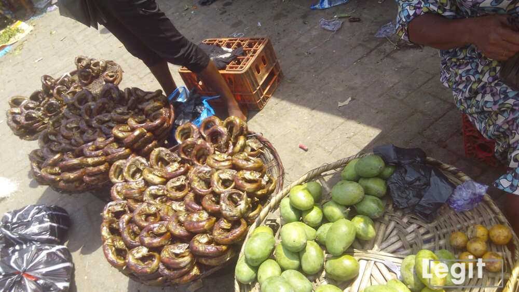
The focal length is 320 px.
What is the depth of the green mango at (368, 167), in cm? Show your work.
Edge pixels: (355, 165), (385, 165)
Real size ≈ 22.2 cm
Apparent size = 385 - 355 = 30 px
Depth = focal length × real size / apparent size = 320 × 22.2 / 30 = 236.8 cm
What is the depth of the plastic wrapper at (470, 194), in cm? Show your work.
Edge pixels: (477, 182), (455, 211)
Real size ≈ 23.0 cm
Apparent size = √((477 - 455)² + (211 - 182)²) = 36 px
Depth = focal length × real size / apparent size = 320 × 23.0 / 36 = 204.4 cm
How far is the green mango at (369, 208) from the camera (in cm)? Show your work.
Edge pixels: (354, 205), (382, 215)
Real size ≈ 21.7 cm
Apparent size = √((382 - 354)² + (215 - 205)²) = 30 px
Depth = focal length × real size / apparent size = 320 × 21.7 / 30 = 231.5 cm
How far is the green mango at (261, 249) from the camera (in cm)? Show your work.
Edge pixels: (258, 232), (258, 266)
Real size ≈ 23.1 cm
Apparent size = 266 - 232 = 34 px
Depth = focal length × real size / apparent size = 320 × 23.1 / 34 = 217.4 cm
